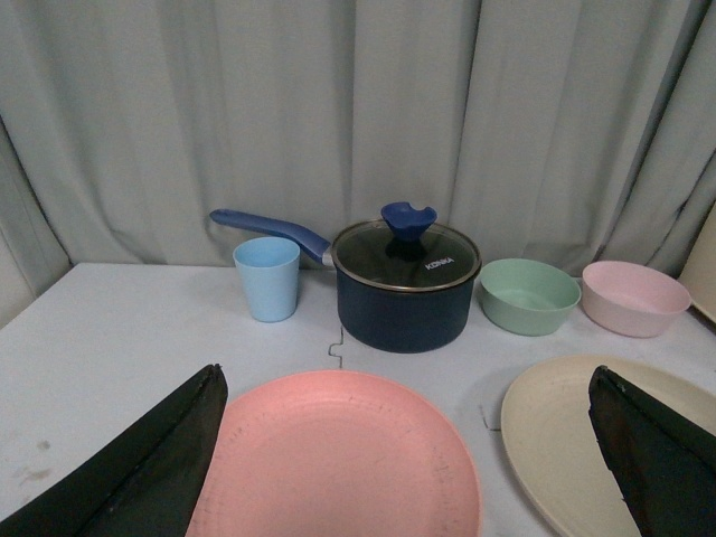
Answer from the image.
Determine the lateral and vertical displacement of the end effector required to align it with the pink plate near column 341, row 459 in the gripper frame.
Go 2.2 cm to the left and 25.8 cm down.
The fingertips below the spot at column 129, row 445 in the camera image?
No.
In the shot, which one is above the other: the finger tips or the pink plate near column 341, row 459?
In the shot, the finger tips are above the pink plate near column 341, row 459.
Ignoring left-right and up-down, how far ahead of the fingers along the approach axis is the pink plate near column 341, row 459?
Estimated 17.4 cm.
